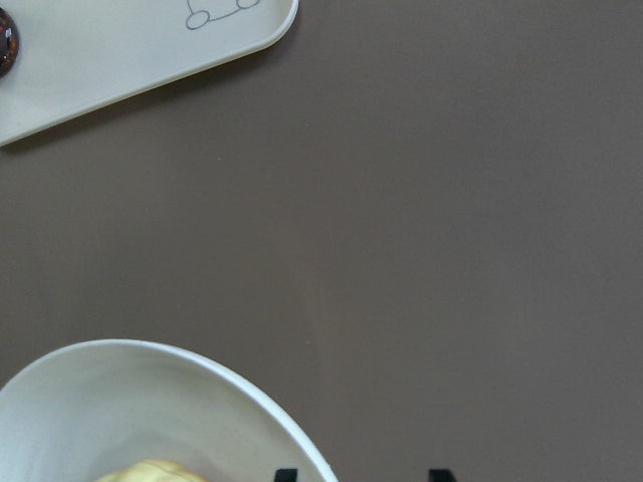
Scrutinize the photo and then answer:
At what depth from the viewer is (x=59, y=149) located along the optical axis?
1.212 ft

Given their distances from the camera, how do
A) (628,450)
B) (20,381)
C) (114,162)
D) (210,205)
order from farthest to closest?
(114,162) → (210,205) → (628,450) → (20,381)

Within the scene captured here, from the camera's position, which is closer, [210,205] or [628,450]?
[628,450]

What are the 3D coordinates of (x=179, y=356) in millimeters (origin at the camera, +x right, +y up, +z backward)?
(-59, -48, -191)

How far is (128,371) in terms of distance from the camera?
0.199 meters

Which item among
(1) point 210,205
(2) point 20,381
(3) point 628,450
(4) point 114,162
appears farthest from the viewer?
(4) point 114,162

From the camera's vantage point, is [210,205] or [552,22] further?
[210,205]

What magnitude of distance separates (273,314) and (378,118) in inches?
5.87

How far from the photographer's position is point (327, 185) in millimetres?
311

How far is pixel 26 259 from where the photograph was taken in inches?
14.86

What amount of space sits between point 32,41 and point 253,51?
0.643 ft

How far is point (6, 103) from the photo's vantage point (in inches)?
15.02

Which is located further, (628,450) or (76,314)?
(76,314)

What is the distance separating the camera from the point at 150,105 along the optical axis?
347mm

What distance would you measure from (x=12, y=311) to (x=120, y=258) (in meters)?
0.114

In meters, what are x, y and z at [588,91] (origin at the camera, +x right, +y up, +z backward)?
(0.154, 0.086, -0.269)

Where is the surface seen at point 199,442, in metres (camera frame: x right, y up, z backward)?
(-0.047, -0.078, -0.177)

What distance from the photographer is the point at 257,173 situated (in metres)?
0.324

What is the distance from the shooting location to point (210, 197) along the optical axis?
334mm

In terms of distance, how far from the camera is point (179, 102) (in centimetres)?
34.1

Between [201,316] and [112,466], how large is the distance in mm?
142

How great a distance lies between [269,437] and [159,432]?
0.043m

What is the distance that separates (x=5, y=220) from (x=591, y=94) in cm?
43.9
